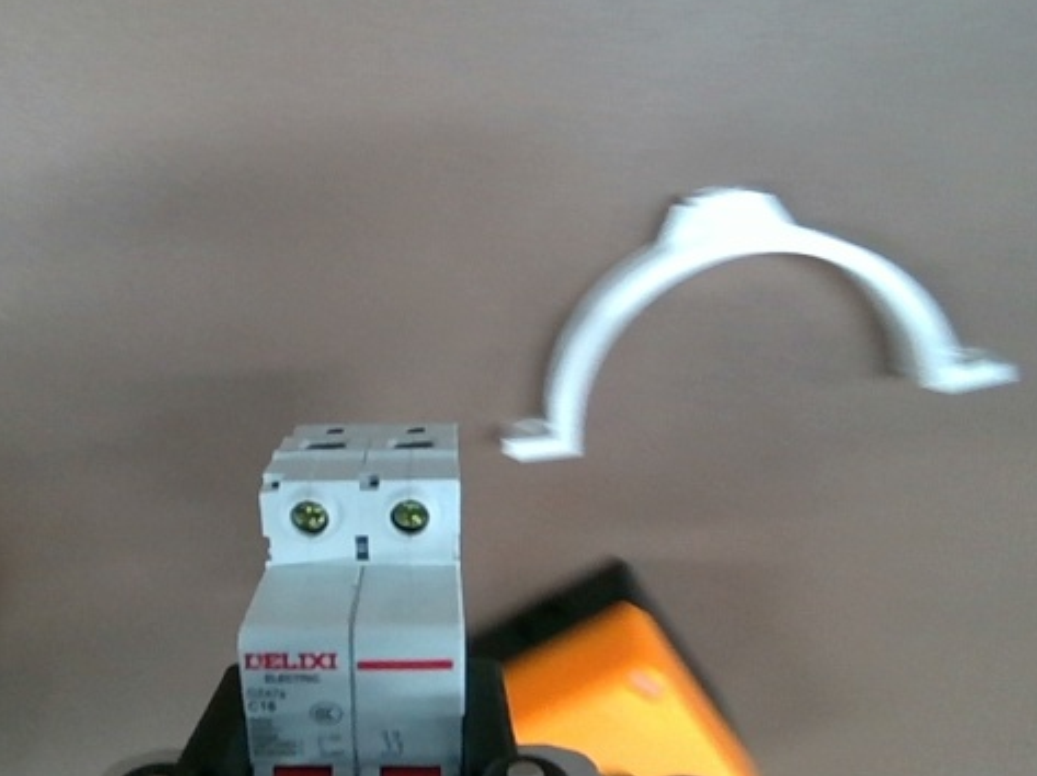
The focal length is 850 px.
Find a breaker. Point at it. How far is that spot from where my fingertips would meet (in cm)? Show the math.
Where the fingertips would meet: at (361, 706), depth ≈ 16.4 cm
Breaker: at (351, 645), depth ≈ 13.3 cm
Ahead = object depth - fingertip depth = 13.3 - 16.4 = -3.1 cm
Right of the fingertips ≈ 0.1 cm
Down from the fingertips ≈ -2.1 cm
Total distance = √(ahead² + right² + down²) = √((-3.1)² + 0.1² + (-2.1)²) = 3.7 cm
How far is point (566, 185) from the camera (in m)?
0.263
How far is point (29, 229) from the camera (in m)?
0.281
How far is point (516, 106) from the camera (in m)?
0.256
